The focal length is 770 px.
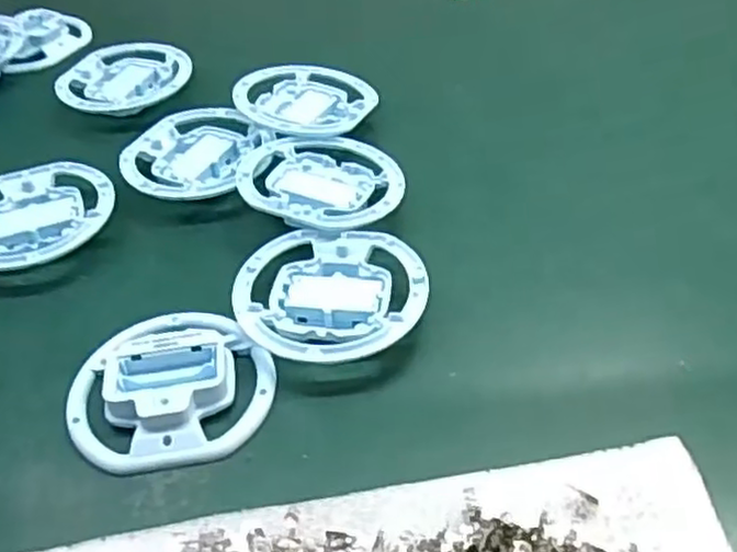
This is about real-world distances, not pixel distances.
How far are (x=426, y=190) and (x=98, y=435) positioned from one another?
0.866ft

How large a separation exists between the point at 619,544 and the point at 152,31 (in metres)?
0.892

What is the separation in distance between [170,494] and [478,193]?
28.5 cm

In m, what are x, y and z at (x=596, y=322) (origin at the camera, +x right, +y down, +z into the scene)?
(0.127, 0.026, 0.429)

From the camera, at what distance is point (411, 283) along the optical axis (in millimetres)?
432

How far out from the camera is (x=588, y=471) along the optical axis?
34.7cm

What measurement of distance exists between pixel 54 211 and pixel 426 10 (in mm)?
542

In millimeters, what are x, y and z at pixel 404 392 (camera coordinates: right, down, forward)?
(18, 61, 400)

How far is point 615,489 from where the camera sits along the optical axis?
1.120ft

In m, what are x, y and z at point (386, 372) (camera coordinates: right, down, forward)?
(0.010, 0.051, 0.409)

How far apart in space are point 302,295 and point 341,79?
0.251m

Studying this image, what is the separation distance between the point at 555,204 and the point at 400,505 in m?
0.261

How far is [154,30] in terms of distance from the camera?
1.001 metres

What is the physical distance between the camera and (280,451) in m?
0.374

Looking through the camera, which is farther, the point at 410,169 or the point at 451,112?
the point at 451,112

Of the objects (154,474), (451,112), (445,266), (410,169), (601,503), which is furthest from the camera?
(451,112)

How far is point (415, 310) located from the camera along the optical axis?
418 millimetres

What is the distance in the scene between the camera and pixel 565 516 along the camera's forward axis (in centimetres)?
32.8

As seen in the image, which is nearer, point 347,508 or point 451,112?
point 347,508

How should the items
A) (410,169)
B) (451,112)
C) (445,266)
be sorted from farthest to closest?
(451,112)
(410,169)
(445,266)

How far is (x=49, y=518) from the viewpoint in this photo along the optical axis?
353 millimetres

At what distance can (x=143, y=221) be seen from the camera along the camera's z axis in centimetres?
52.0

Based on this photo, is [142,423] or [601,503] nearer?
[601,503]
